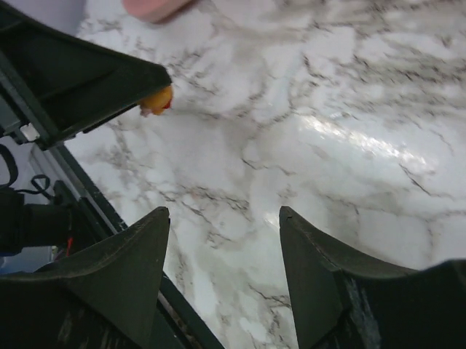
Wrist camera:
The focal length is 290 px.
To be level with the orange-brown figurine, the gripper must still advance 9.2 centimeters.
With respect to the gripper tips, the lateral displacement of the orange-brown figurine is 5.0 centimeters left.
